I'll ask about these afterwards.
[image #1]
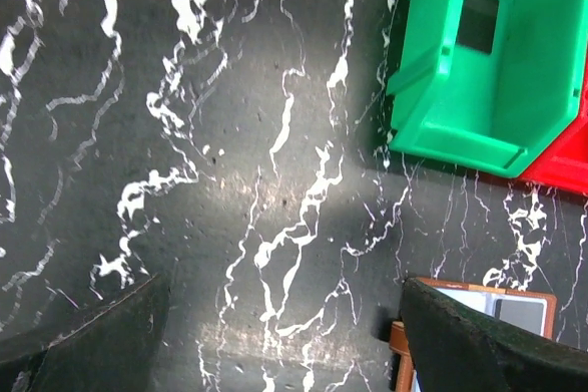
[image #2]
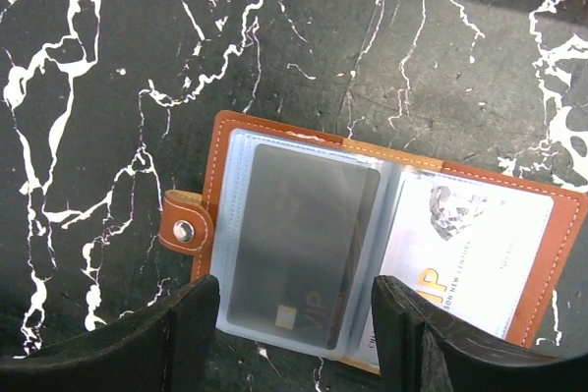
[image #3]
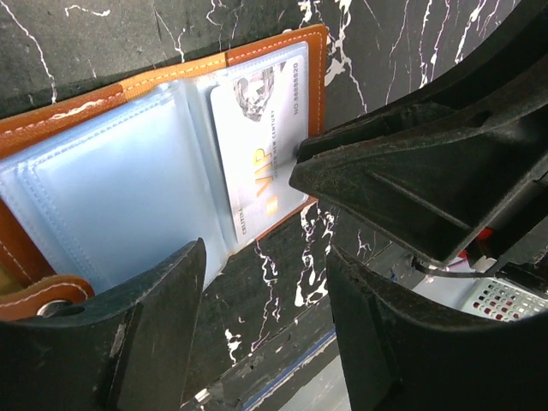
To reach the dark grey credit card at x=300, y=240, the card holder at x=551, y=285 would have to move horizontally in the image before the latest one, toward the left.
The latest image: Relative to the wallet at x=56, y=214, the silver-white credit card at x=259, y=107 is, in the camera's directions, 68 mm right, 47 mm up and 38 mm forward.
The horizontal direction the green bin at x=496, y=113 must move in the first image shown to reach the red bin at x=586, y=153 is right.
